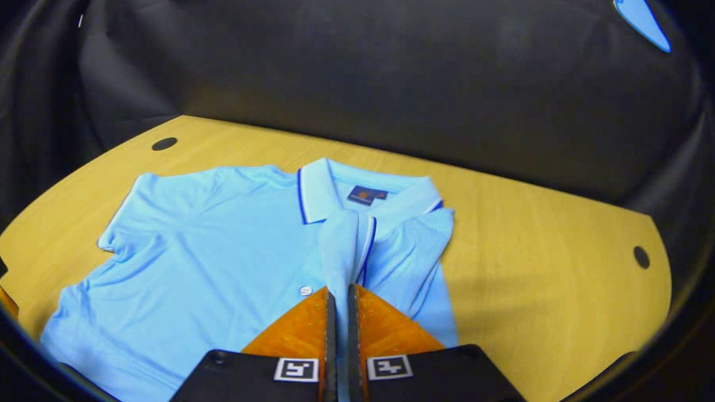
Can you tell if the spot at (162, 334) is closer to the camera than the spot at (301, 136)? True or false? True.
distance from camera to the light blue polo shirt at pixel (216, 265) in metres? 0.194
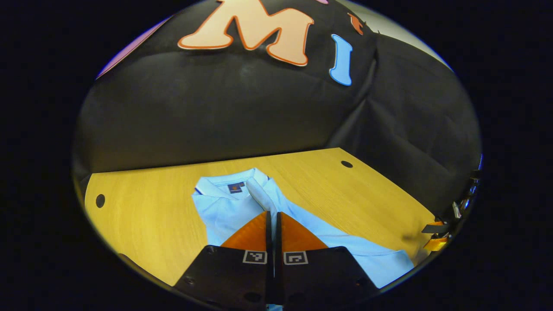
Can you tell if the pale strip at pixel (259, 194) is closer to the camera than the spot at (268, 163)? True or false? True.
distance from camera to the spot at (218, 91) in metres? 0.252
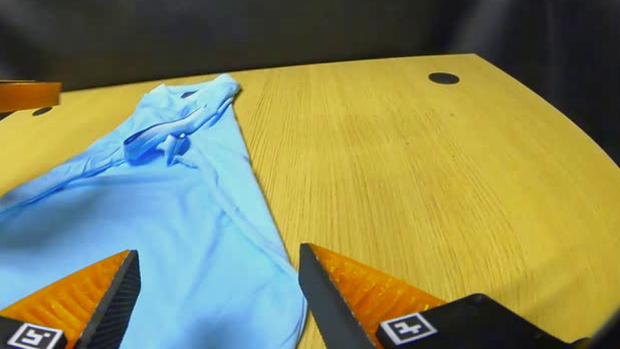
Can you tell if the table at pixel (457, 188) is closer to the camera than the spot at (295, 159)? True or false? True.
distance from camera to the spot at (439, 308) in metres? 0.094
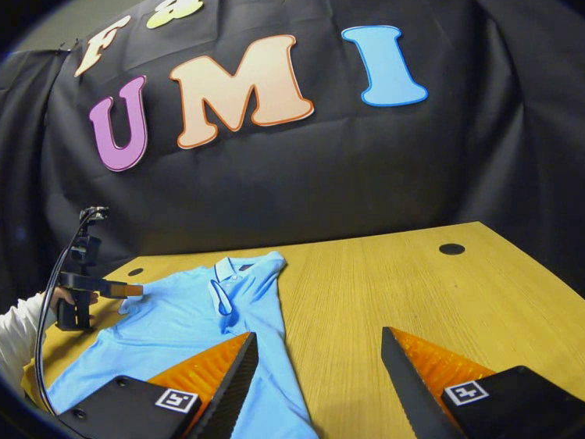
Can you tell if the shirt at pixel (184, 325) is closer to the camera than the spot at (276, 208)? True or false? True.
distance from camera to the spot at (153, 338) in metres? 0.321
